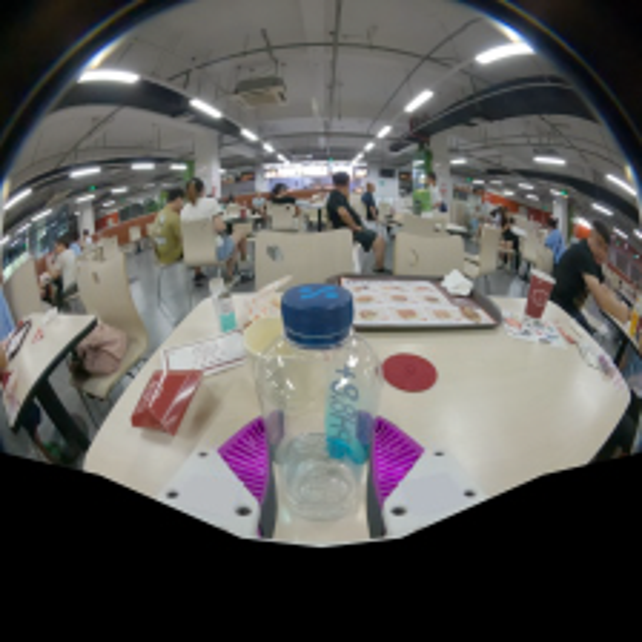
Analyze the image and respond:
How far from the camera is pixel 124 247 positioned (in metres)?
4.886

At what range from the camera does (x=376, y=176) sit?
6879 millimetres

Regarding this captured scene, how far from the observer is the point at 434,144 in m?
5.111

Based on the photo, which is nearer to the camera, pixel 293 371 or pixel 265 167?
pixel 293 371

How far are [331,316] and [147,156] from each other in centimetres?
822.6

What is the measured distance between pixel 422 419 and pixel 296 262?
0.688m

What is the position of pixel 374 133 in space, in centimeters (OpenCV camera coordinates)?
(146.0, -529.3, 551.8)

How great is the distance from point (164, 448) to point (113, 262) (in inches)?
38.42

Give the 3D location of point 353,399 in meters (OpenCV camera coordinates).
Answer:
(0.012, 0.031, 0.092)

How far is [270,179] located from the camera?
6.868 m

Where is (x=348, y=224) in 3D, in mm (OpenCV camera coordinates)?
(276, -1021, 2563)

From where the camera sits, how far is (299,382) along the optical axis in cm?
9.1

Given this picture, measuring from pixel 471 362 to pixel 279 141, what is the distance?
310.74 inches

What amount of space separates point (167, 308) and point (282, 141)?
245.79 inches

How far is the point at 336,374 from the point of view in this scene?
0.092 m

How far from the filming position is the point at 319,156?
6661 mm

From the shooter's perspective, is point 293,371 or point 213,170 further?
point 213,170

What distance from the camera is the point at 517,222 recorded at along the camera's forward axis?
312.9cm

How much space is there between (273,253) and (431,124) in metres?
5.985

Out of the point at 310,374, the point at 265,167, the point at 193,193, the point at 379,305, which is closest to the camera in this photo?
the point at 310,374

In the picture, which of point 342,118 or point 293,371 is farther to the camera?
point 342,118

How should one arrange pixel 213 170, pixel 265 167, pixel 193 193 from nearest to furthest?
pixel 193 193 → pixel 213 170 → pixel 265 167

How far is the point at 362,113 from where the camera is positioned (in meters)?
4.307
